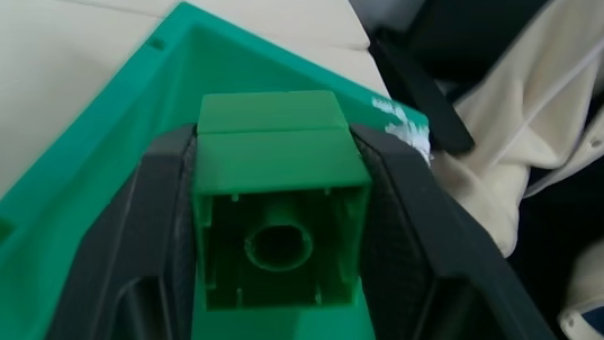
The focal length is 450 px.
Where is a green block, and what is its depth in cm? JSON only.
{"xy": [282, 181], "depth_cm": 7.5}
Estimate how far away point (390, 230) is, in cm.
6.7
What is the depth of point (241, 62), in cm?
20.0
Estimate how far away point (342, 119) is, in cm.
9.0
